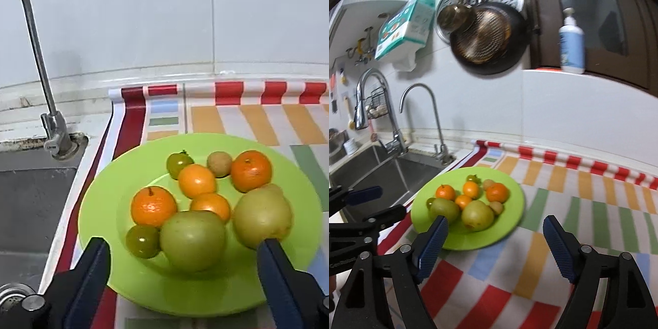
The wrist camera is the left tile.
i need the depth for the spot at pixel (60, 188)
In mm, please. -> about 408 millimeters
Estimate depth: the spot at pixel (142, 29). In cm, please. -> about 40.4 centimeters
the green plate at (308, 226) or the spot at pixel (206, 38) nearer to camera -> the green plate at (308, 226)
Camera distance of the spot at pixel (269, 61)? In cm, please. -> about 42.6 centimeters
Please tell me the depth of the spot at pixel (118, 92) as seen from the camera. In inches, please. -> about 17.2 inches
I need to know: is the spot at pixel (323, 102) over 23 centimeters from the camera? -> yes
